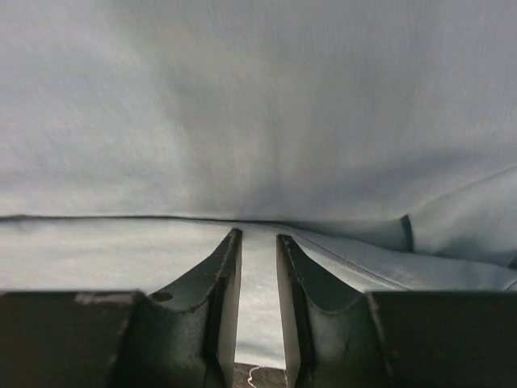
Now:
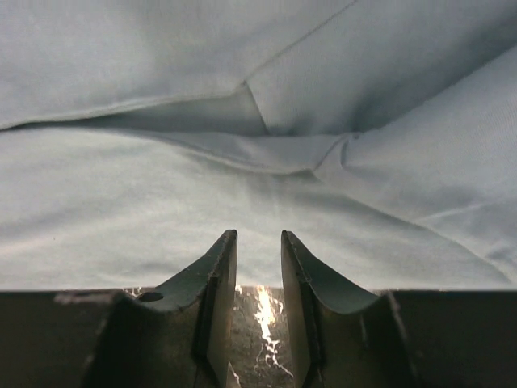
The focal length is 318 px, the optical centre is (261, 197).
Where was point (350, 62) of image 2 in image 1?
out of view
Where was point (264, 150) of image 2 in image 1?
[403, 264]
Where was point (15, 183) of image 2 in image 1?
[124, 257]
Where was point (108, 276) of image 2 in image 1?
hidden
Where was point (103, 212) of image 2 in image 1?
hidden
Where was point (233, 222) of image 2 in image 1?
hidden
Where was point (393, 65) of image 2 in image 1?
out of view
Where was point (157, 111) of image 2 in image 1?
[294, 217]
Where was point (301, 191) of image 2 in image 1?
hidden
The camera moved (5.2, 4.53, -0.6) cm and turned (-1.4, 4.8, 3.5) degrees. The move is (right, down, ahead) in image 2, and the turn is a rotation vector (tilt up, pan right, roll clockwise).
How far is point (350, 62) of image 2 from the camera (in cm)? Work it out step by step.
In image 1: out of view, so can't triangulate
Depth ≈ 12.6 cm
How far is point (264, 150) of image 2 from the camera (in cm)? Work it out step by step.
In image 1: (403, 264)
Lens distortion: small
Without the rotation = (403, 264) rotated by (1.4, -4.8, -3.5) degrees = (375, 246)
Disparity in x = 375 − 264 = 111 px
Pixels from centre = 375 − 261 = 114 px
Depth = (focal length × move right − pixels from centre × move ahead) / disparity = (318 × 5.2 − 114 × (-0.6)) / 111 = (1653.6 − (-68.4)) / 111 = 1722 / 111 = 15.5 cm
